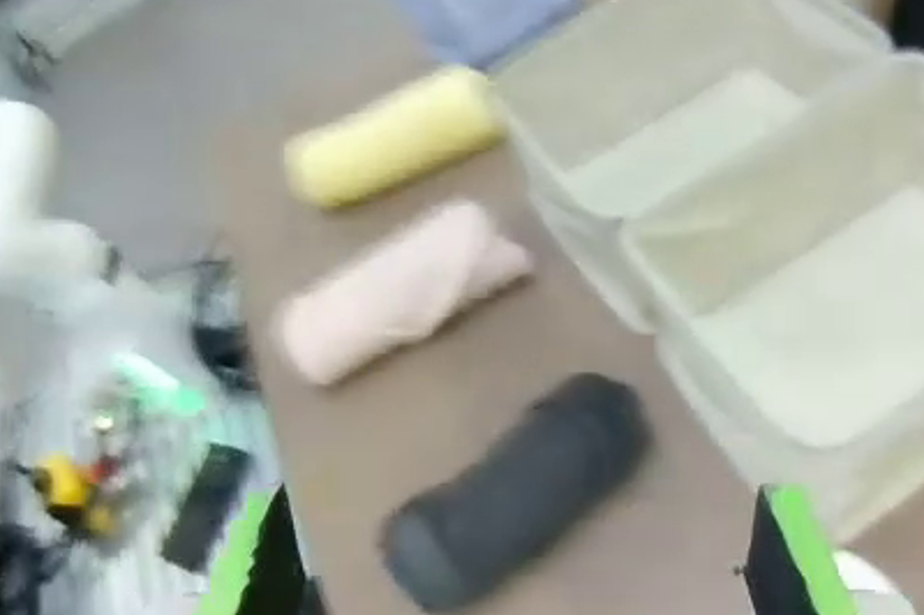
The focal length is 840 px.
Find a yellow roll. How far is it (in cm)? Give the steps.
Position in the image: (437, 121)
Endpoints: (375, 102), (409, 178)
Size in the image = √((409 − 375)² + (178 − 102)²) = 83 px
True size ≈ 8.8 cm
Distance = focal length × true size / size in the image = 840 × 8.8 / 83 = 89.1 cm
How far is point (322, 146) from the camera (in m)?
0.85
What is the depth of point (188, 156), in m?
2.74
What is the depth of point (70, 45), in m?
3.76
